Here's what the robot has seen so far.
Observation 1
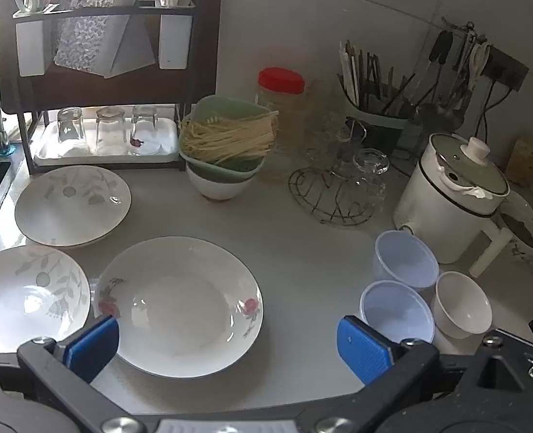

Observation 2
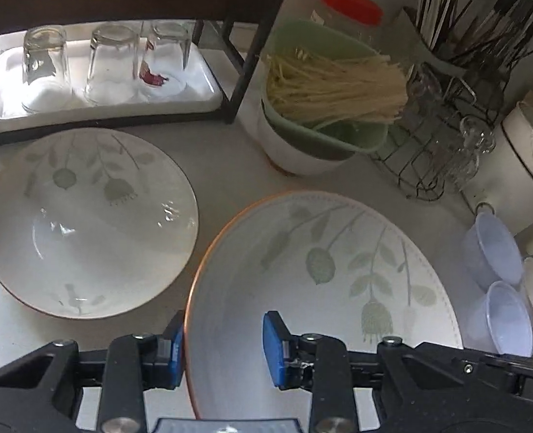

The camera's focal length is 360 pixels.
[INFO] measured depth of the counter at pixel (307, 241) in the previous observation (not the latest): 59.2 cm.
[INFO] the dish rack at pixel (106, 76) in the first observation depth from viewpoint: 51.1 cm.
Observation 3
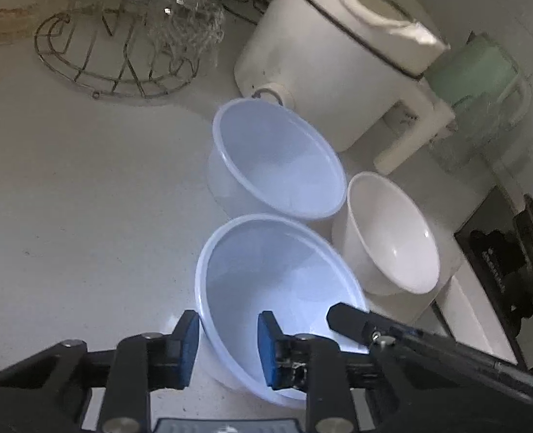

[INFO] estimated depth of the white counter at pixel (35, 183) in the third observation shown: 20.3 cm.
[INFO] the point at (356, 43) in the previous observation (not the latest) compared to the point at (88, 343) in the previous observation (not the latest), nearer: The point at (88, 343) in the previous observation (not the latest).
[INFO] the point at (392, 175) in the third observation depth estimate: 46.5 cm.
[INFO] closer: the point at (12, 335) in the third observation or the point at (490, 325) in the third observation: The point at (12, 335) in the third observation.
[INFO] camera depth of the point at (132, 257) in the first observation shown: 44.4 cm.
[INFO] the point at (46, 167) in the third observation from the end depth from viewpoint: 56.7 cm.
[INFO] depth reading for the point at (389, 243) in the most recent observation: 35.4 cm.
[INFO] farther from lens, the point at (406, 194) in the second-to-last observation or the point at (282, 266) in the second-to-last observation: The point at (406, 194) in the second-to-last observation.
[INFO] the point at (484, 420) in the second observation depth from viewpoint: 5.5 cm.
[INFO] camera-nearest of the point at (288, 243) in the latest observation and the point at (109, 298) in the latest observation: The point at (109, 298) in the latest observation.
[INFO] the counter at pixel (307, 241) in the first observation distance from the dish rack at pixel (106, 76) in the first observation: 42.3 cm.
